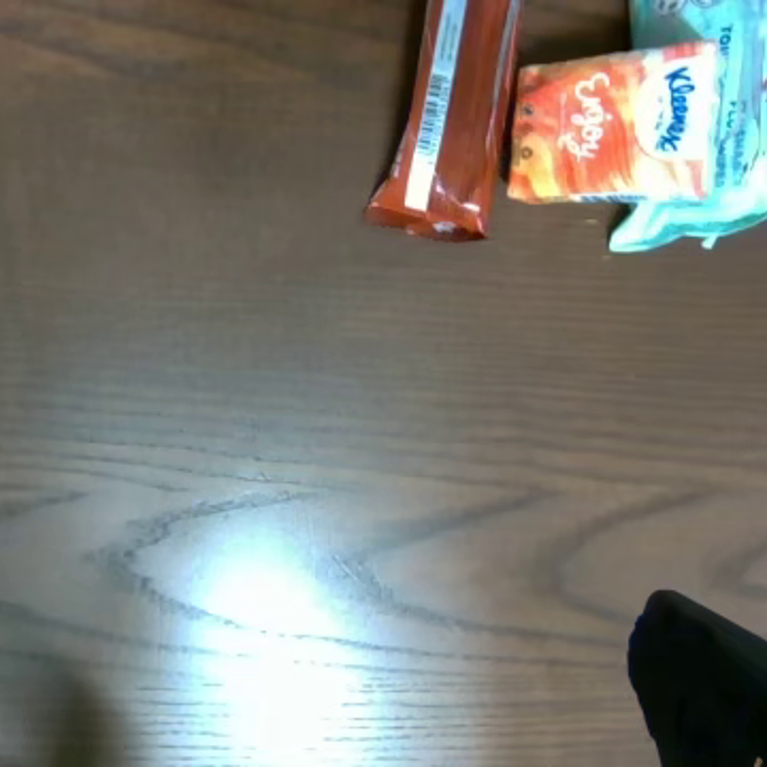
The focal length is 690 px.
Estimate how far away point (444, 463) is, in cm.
32.7
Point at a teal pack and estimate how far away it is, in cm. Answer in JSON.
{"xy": [755, 52], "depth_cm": 25.8}
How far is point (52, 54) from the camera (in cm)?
28.6
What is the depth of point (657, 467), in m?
0.336
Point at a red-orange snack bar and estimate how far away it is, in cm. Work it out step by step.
Location: (433, 199)
Edge pixels: (411, 104), (506, 127)
Apparent size = √((506 − 411)² + (127 − 104)²) = 98 px
Physical size ≈ 4.0 cm
Distance from the camera = focal length × physical size ÷ apparent size = 690 × 4.0 ÷ 98 = 28.2 cm
